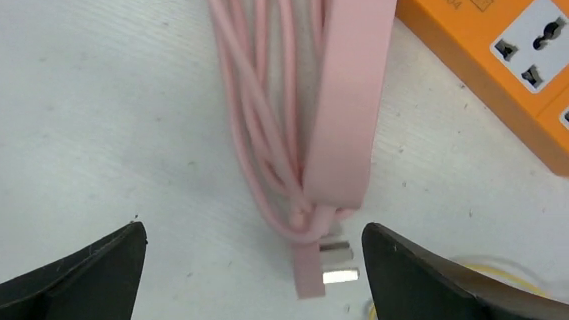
Q: Along the horizontal axis, does the gripper sit right of the pink strip located at x=354, y=89?
A) No
B) Yes
A: A
Q: Gripper fingertips to the plug located at x=314, y=261, straight line: more than 1 in?
A) No
B) Yes
A: B
Q: Judging by the image, which way, down or up, should the plug located at x=314, y=261 go to reach the pink strip located at x=354, y=89?
A) up
B) down
A: A
